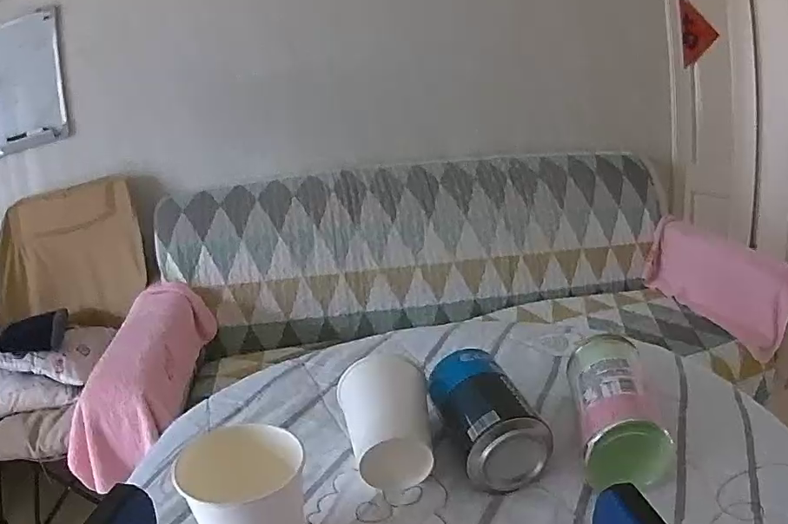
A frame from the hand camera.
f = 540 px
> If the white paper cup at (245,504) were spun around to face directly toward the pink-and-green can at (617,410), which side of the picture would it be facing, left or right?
Right
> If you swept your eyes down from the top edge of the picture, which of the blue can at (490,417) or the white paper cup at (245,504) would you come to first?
The blue can
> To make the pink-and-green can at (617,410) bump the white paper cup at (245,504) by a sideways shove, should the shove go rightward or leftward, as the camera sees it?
Leftward
